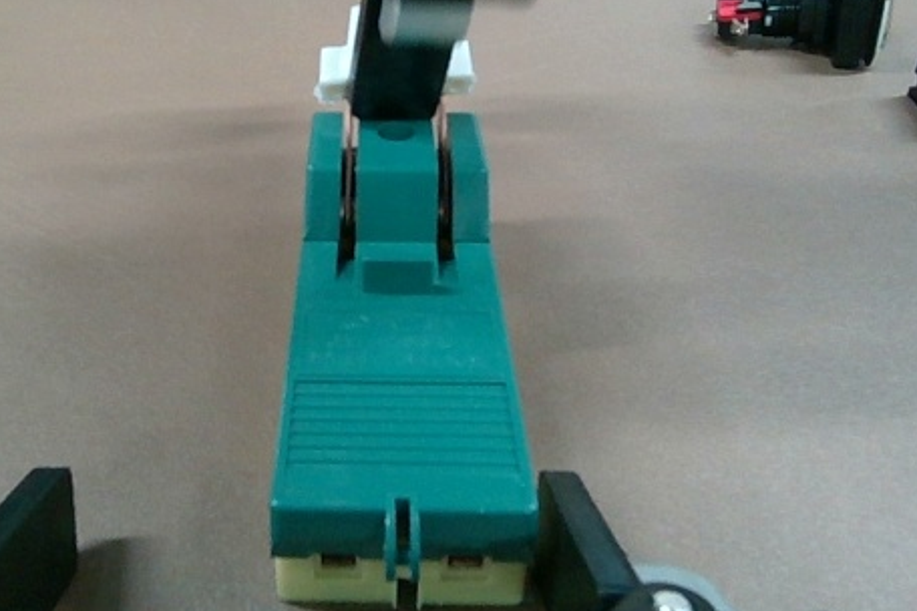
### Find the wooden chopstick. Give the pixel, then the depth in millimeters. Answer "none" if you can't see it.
none

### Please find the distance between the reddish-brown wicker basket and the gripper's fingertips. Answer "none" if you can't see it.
none

